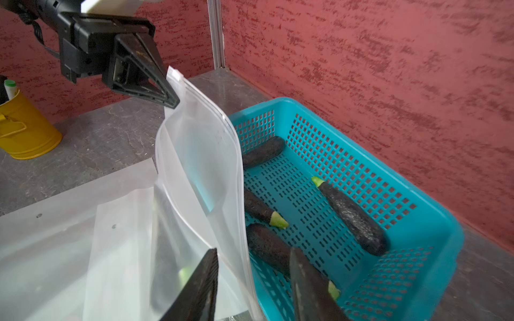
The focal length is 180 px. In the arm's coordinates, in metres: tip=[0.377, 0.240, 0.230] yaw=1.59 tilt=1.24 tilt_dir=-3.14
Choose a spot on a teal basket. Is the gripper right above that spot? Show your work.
Teal basket: pixel (391, 286)
Where the gripper would land: (248, 314)
Offset right in the picture: about 0.169 m
Offset up in the picture: about 0.019 m
Picture right, in the arm's axes = (cos(yaw), sin(yaw)) = (cos(1.59), sin(1.59)) = (-0.019, 1.000)
Picture up, in the arm's axes = (-sin(yaw), cos(yaw)) = (-1.000, -0.019)
Move = offset right * picture right + offset up * picture up = 0.169 * (-0.019, 1.000) + 0.019 * (-1.000, -0.019) = (-0.022, 0.169) m
Goal = tip + move = (0.377, 0.240) + (-0.022, 0.169) = (0.355, 0.409) m
Length of the move = sqrt((-0.022)^2 + 0.169^2) = 0.170 m
Lined up (within 0.02 m)? 0.170 >= 0.02, so no
